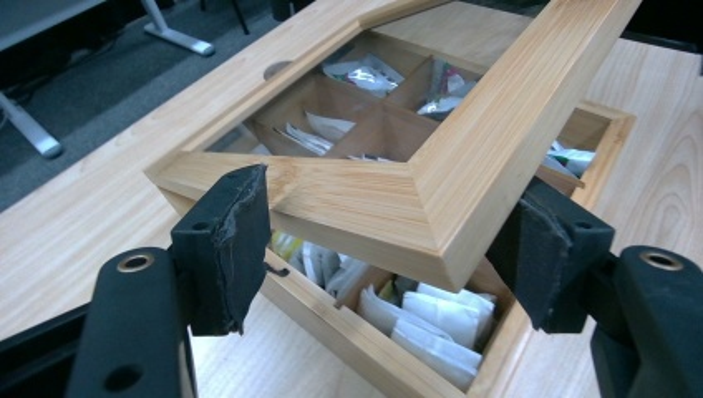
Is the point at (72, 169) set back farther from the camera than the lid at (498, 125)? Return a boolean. true
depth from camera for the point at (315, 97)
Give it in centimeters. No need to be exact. The depth is 30 cm.
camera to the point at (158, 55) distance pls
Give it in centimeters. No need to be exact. Approximately 173 cm.
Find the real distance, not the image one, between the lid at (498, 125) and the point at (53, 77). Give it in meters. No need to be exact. roughly 2.22 m
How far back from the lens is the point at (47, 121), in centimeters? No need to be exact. Depth: 149 cm.
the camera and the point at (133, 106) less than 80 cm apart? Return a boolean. false
